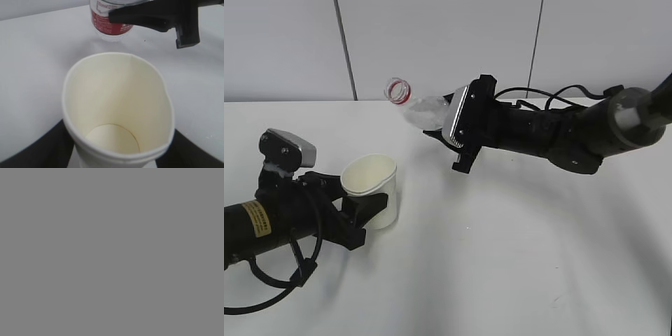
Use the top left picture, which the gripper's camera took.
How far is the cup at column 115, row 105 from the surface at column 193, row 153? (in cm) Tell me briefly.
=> Straight line: 7.9 cm.
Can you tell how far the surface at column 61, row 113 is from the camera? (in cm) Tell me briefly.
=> 20.9 cm, roughly.
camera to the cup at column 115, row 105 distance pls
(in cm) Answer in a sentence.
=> It's about 14.8 cm away.
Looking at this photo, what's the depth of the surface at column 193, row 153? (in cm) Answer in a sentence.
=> I'd estimate 7.6 cm.
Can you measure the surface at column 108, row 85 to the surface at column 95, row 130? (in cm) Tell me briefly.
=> Around 5.1 cm, point to point.
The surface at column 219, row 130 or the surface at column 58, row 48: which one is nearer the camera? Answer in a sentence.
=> The surface at column 219, row 130 is nearer.
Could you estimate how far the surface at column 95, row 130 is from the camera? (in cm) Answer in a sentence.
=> The depth is 16.0 cm.
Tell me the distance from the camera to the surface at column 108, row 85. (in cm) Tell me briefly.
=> Depth: 13.3 cm.
